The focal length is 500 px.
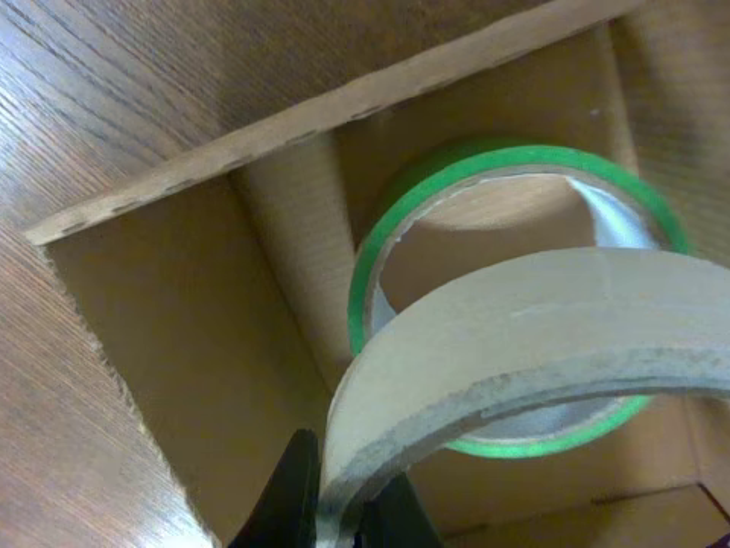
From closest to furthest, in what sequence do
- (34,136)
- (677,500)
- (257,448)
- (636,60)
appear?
1. (257,448)
2. (636,60)
3. (34,136)
4. (677,500)

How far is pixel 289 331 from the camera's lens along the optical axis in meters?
0.183

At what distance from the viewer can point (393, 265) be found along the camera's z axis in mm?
182

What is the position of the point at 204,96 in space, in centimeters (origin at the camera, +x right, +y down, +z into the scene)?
(-5.5, -6.0, 16.5)

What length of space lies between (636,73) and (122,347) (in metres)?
0.160

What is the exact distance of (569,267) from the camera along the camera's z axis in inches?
2.97

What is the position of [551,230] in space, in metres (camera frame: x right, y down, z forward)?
(0.065, -0.015, 0.175)

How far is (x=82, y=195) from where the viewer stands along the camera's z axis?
17.9 cm

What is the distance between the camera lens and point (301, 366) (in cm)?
18.2

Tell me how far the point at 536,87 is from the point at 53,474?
0.874 feet

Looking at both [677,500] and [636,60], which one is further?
[677,500]

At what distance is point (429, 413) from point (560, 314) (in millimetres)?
22

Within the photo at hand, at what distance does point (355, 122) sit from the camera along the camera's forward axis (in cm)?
16.6

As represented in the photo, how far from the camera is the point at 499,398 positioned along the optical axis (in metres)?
0.063

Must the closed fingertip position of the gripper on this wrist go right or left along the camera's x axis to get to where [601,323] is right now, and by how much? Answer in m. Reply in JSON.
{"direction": "right", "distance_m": 0.035}

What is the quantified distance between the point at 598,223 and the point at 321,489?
140 millimetres

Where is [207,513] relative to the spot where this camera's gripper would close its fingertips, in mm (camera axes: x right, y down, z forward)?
(-29, 16, 8)

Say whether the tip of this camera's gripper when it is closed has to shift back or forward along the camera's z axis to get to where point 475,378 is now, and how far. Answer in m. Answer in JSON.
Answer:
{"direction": "back", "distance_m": 0.031}

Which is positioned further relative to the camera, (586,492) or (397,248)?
(586,492)

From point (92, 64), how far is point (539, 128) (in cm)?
15.2

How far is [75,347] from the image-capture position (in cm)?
20.3

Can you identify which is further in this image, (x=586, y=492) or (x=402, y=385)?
(x=586, y=492)

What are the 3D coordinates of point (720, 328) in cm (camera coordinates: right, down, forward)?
(4.4, 0.7, 6.3)

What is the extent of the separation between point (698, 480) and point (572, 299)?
0.630 ft

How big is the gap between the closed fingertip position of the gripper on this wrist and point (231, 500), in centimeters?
3.6

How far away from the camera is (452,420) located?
65mm

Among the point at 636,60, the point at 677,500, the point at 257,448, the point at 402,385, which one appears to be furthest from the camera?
the point at 677,500
